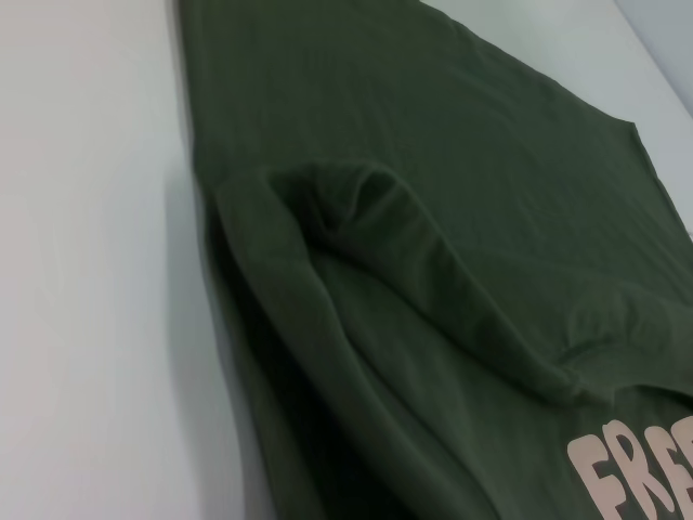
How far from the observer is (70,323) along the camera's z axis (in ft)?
0.602

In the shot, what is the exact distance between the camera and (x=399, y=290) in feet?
0.914

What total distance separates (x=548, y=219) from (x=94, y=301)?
1.018 ft

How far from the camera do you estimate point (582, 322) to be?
1.196 ft

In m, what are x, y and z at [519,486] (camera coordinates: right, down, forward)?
(0.071, 0.088, 0.261)

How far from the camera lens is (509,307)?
329 mm

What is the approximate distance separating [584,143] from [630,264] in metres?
0.130

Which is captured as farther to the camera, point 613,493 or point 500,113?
point 500,113

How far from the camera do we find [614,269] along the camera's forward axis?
442 millimetres

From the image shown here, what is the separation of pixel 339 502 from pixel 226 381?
5.1cm

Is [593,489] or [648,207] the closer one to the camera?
[593,489]

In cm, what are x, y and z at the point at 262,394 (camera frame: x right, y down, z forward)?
(-2.4, 4.2, 20.8)

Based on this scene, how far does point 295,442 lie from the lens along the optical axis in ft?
0.675

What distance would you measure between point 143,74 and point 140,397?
13.6 cm

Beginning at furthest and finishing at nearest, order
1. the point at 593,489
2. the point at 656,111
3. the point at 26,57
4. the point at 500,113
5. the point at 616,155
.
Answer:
the point at 656,111 → the point at 616,155 → the point at 500,113 → the point at 593,489 → the point at 26,57

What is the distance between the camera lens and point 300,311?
0.723ft

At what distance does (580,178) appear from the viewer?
0.500 m
